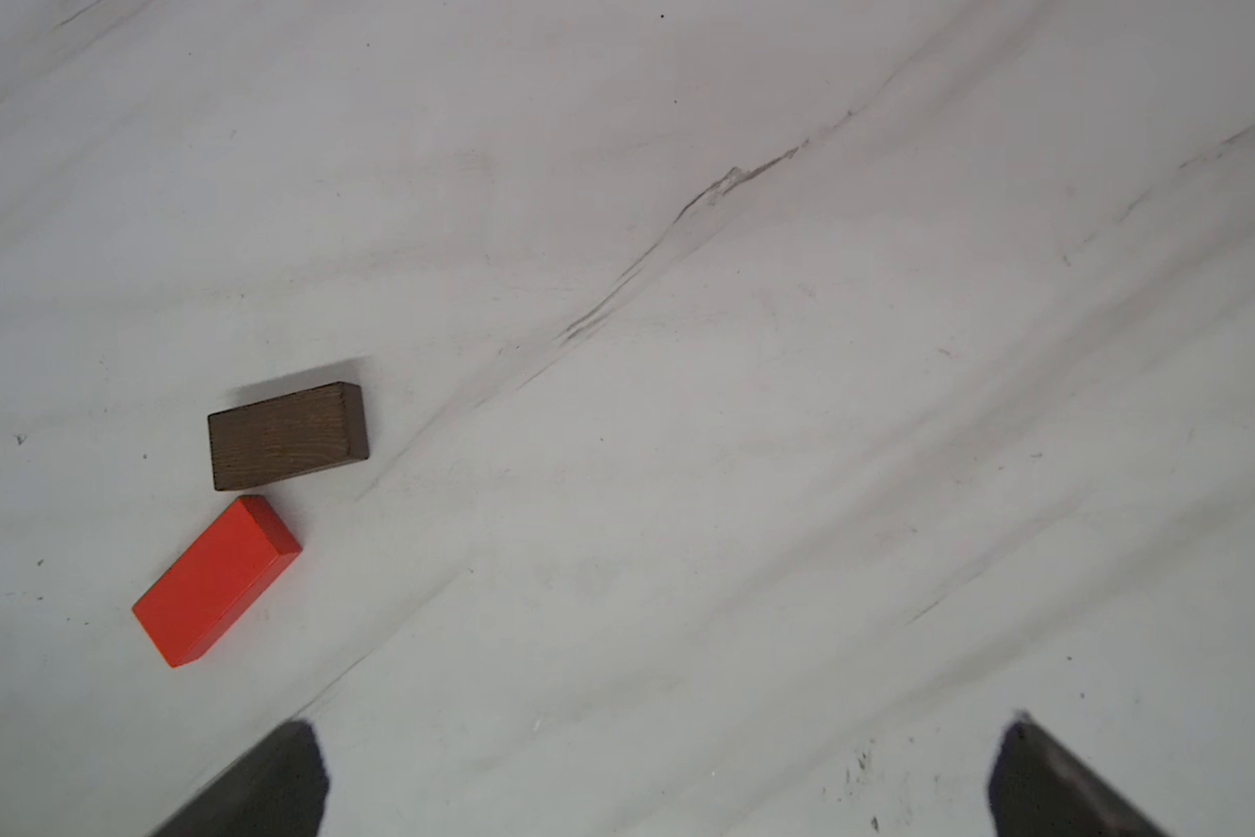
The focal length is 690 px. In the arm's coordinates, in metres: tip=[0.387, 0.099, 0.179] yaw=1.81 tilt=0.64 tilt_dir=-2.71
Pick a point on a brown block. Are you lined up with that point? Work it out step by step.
Brown block: pixel (288, 434)
Spot straight below the gripper: (710, 588)
Offset right in the picture ≈ -0.165 m
Offset up in the picture ≈ 0.056 m
Picture right, in the arm's axes = (cos(yaw), sin(yaw)) = (cos(1.81), sin(1.81)) = (-0.237, 0.972)
Picture up, in the arm's axes = (-sin(yaw), cos(yaw)) = (-0.972, -0.237)
Move = offset right · picture right + offset up · picture up = -0.165 · (-0.237, 0.972) + 0.056 · (-0.972, -0.237) = (-0.015, -0.174) m
New position = tip + move = (0.387, 0.099) + (-0.015, -0.174) = (0.372, -0.075) m
Length of the move = √((-0.015)² + (-0.174)²) = 0.175 m
Lined up (within 0.02 m)? 0.175 ≥ 0.02, so no
